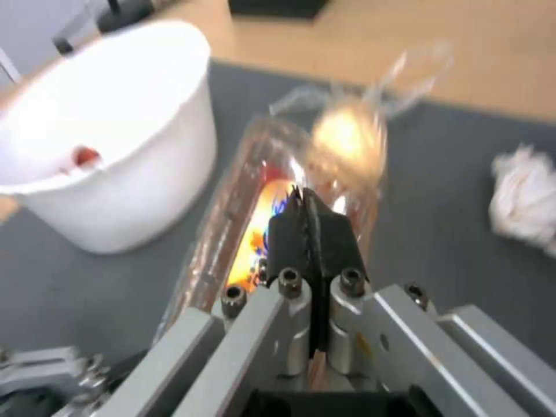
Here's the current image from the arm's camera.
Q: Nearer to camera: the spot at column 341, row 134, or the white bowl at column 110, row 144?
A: The spot at column 341, row 134.
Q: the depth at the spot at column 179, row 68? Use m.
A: Approximately 0.353 m.
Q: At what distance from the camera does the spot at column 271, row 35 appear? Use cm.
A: Approximately 50.1 cm.
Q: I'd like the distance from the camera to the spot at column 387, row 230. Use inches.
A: Approximately 9.3 in.
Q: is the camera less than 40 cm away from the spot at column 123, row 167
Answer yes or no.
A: Yes.
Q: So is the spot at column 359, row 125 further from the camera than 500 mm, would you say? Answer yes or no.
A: No.
